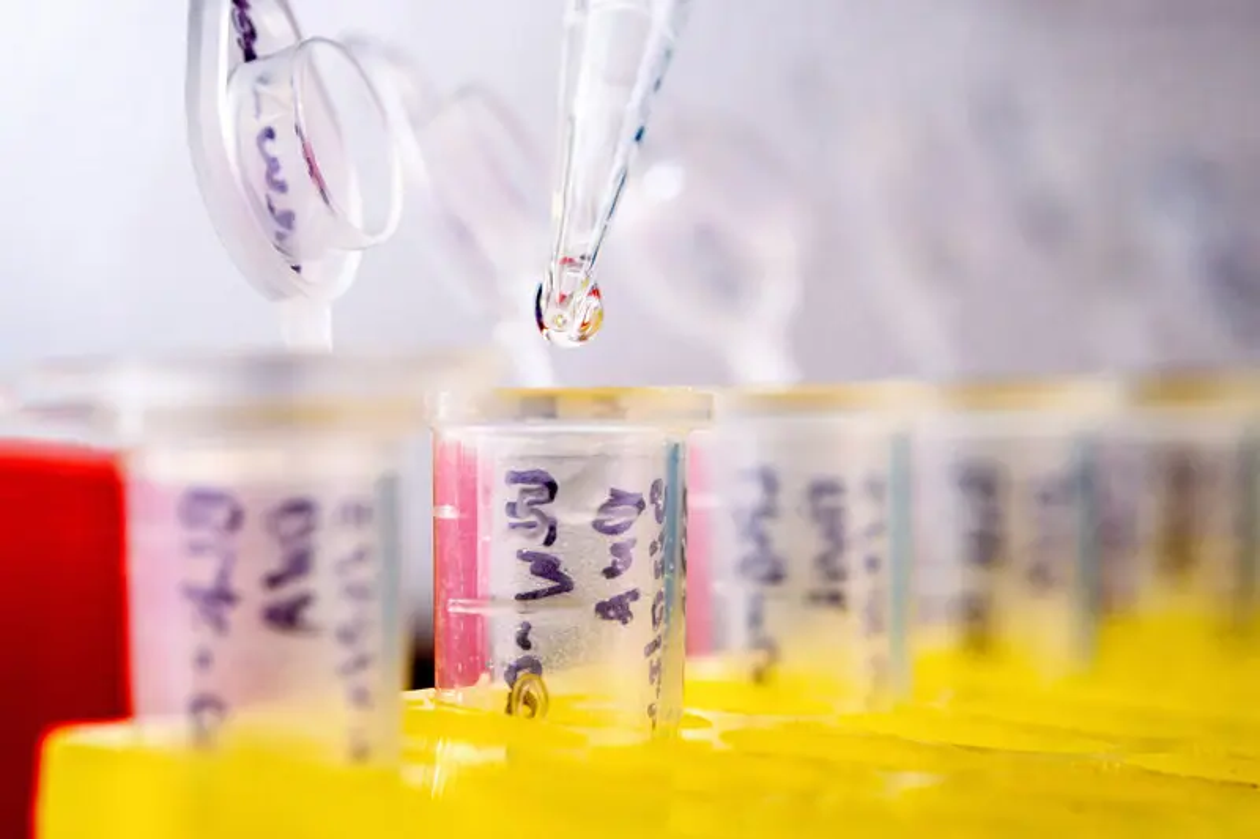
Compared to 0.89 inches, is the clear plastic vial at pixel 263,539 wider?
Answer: No
